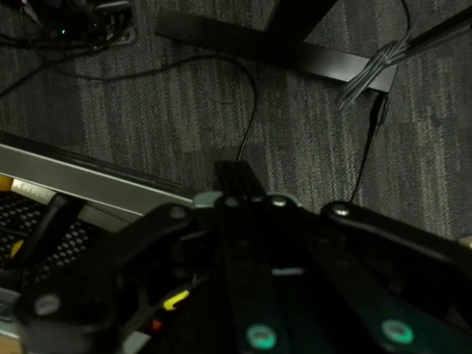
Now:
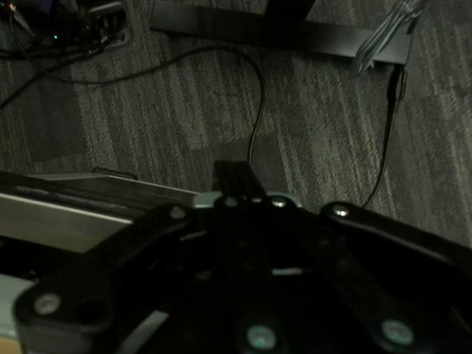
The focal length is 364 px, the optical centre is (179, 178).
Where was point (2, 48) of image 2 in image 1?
[9, 35]
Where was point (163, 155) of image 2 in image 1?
[156, 154]
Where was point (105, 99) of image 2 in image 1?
[106, 95]
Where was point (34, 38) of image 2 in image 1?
[42, 29]
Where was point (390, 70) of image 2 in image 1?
[375, 95]
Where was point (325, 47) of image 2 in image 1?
[318, 69]
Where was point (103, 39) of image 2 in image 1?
[109, 37]
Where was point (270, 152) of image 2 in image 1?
[257, 161]
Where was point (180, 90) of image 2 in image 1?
[178, 94]
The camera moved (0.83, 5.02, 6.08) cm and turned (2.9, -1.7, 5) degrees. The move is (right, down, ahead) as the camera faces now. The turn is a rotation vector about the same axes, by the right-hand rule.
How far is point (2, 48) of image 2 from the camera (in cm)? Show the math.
Match in image 1: (9, 35)
Lens distortion: small
Without the rotation = (9, 35) rotated by (-2.9, 1.7, -5) degrees = (14, 72)
Shift in y = 72 - 48 = 24 px
Pixels from centre = 72 - 178 = -106 px
Depth = (focal length · move down - pixels from centre · move ahead) / shift = (364 · 5.02 - (-106) · 6.08) / 24 = (1827.28 - (-644.48)) / 24 = 2471.76 / 24 = 103.0 cm
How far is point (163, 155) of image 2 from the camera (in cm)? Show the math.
Match in image 1: (156, 154)
Lens distortion: small
Without the rotation = (156, 154) rotated by (-2.9, 1.7, -5) degrees = (166, 174)
Shift in y = 174 - 155 = 19 px
Pixels from centre = 174 - 178 = -4 px
Depth = (focal length · move down - pixels from centre · move ahead) / shift = (364 · 5.02 - (-4) · 6.08) / 19 = (1827.28 - (-24.32)) / 19 = 1851.6 / 19 = 97.5 cm
